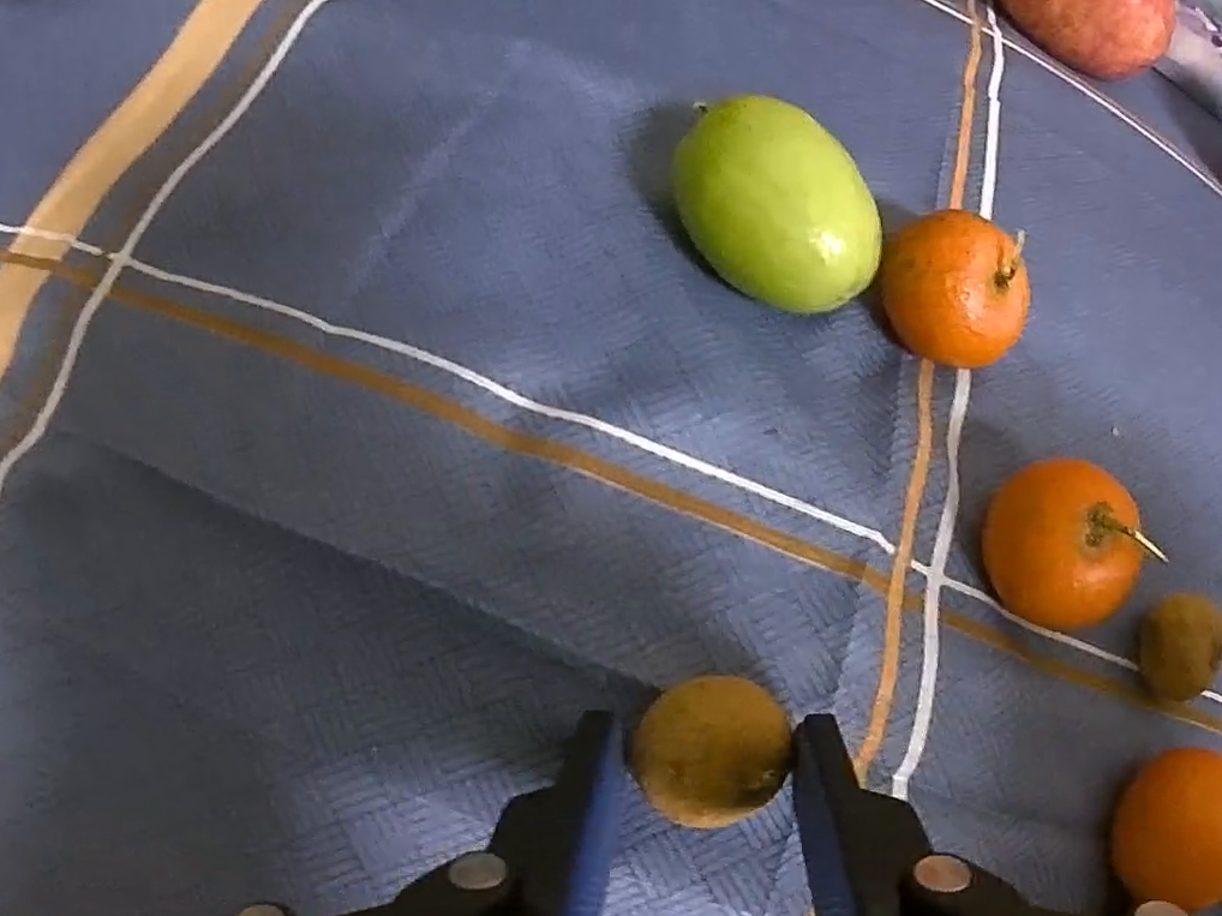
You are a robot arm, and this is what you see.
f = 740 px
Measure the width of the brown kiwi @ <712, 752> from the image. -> Approx. 2.7 cm.
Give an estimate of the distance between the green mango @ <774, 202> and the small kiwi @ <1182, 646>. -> Approx. 13.7 cm.
